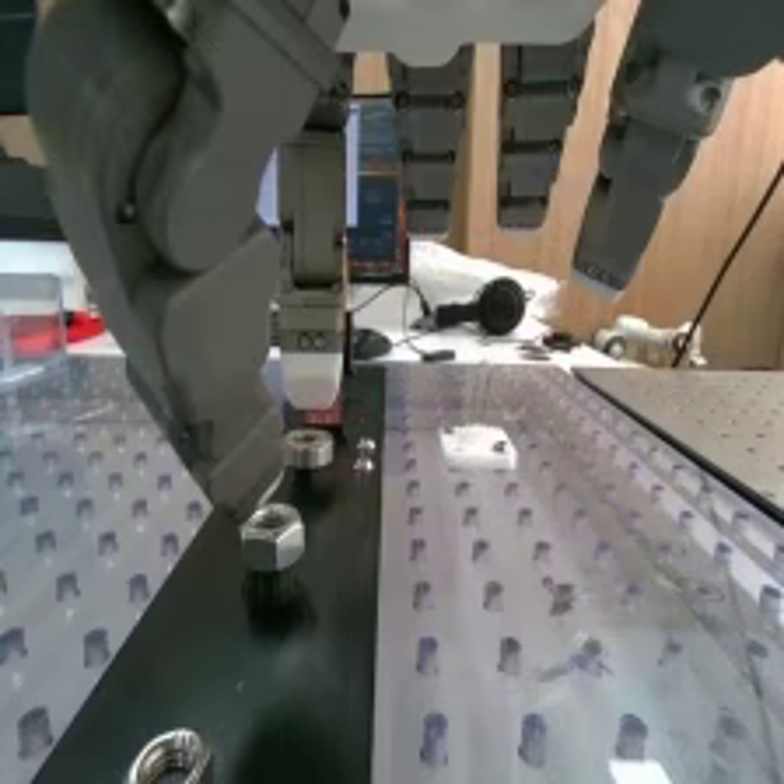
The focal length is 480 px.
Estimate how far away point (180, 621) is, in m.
0.140
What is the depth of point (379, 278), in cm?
109.6
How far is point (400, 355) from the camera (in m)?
0.875
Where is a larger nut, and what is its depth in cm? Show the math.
Pixel: (274, 537)
Opposite edges: (243, 539), (302, 539)
Size in pixels = 302 - 243 = 59 px
Real size: about 1.8 cm
Distance from the camera = focal length * real size / size in pixels = 480 * 1.8 / 59 = 14.6 cm
